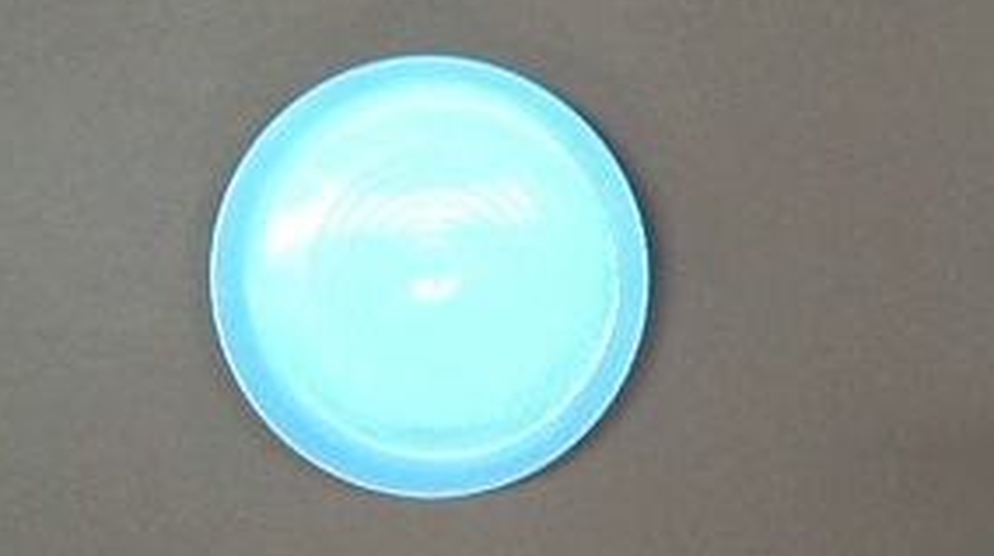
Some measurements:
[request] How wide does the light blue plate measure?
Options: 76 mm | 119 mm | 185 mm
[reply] 185 mm
